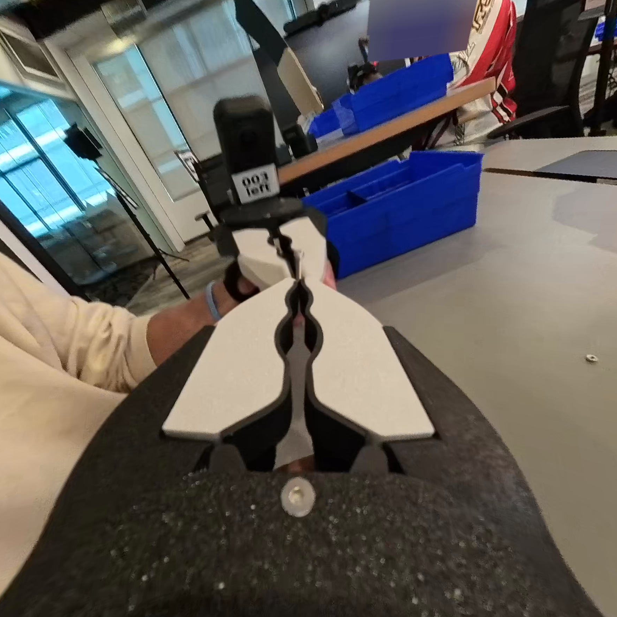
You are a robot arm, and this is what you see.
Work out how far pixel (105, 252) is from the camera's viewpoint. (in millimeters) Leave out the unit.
4063
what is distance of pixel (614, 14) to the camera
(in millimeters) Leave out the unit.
777
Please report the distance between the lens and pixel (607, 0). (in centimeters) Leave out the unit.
72.3
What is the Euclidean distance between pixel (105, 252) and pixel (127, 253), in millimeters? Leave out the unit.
279
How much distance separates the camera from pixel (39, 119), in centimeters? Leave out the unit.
351.0
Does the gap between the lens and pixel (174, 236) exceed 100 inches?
yes
